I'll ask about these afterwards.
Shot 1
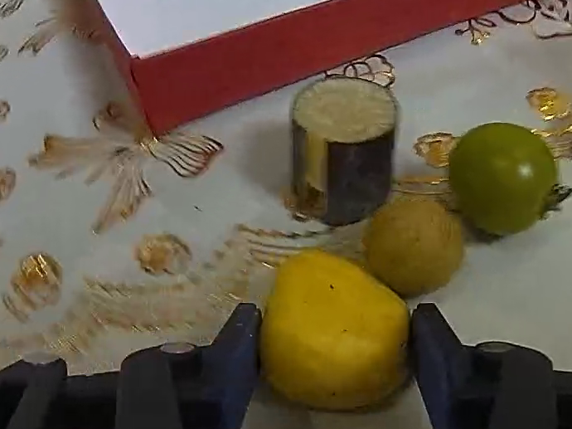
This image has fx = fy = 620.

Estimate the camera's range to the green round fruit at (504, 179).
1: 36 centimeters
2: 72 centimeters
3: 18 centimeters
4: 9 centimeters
3
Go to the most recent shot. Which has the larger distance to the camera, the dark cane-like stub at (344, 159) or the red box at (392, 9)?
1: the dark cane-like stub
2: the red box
2
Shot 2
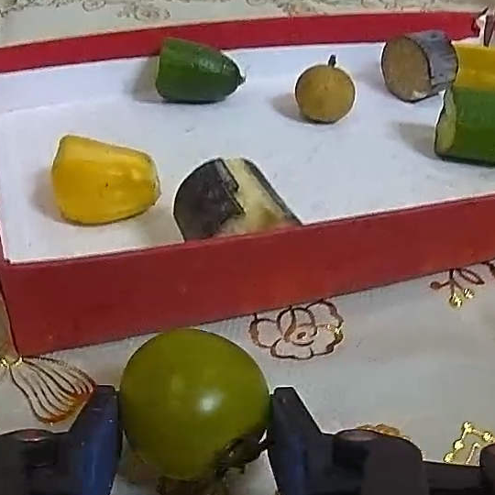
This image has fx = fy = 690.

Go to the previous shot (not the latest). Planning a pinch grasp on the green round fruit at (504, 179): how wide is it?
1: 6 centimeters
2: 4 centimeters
2
